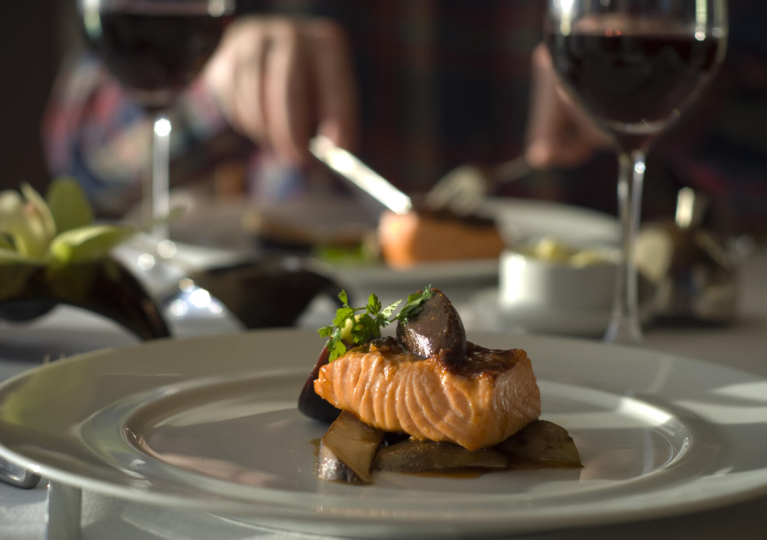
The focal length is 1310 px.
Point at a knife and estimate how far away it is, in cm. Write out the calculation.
Pixel: (359, 174)
Endpoints: (311, 140), (410, 210)
Apparent size = sqrt((410 - 311)^2 + (210 - 140)^2) = 121 px
Real size: about 9.9 cm
Distance = focal length * real size / apparent size = 1310 * 9.9 / 121 = 107.2 cm
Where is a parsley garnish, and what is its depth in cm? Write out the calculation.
Pixel: (367, 320)
Endpoints: (323, 337), (433, 292)
Apparent size = sqrt((433 - 323)^2 + (337 - 292)^2) = 119 px
Real size: about 5.0 cm
Distance = focal length * real size / apparent size = 1310 * 5.0 / 119 = 55.0 cm
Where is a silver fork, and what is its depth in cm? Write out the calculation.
Pixel: (473, 185)
Endpoints: (426, 203), (527, 164)
Apparent size = sqrt((527 - 426)^2 + (203 - 164)^2) = 108 px
Real size: about 9.2 cm
Distance = focal length * real size / apparent size = 1310 * 9.2 / 108 = 111.6 cm
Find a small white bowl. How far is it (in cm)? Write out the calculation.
Pixel: (556, 282)
Endpoints: (499, 284), (614, 281)
Apparent size = sqrt((614 - 499)^2 + (284 - 281)^2) = 115 px
Real size: about 6.5 cm
Distance = focal length * real size / apparent size = 1310 * 6.5 / 115 = 74.0 cm
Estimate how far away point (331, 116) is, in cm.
143.8
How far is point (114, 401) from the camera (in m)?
0.54
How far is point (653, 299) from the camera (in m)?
0.74
